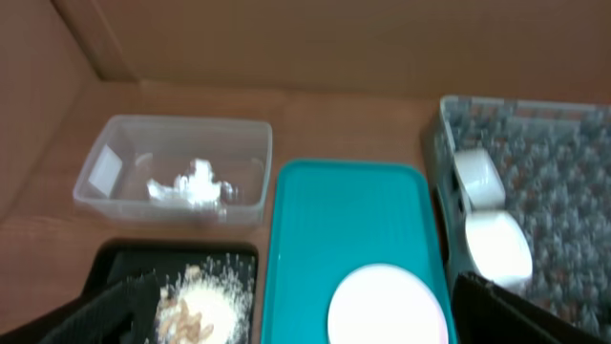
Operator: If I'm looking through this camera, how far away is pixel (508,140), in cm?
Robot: Approximately 70 centimeters
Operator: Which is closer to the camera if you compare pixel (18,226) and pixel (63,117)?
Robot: Pixel (18,226)
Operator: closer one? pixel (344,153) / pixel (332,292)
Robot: Pixel (332,292)
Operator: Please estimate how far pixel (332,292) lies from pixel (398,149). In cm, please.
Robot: Approximately 35 centimeters
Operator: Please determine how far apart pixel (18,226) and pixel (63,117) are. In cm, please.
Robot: Approximately 27 centimeters
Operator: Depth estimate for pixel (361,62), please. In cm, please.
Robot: Approximately 72 centimeters
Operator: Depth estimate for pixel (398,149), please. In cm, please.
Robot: Approximately 70 centimeters
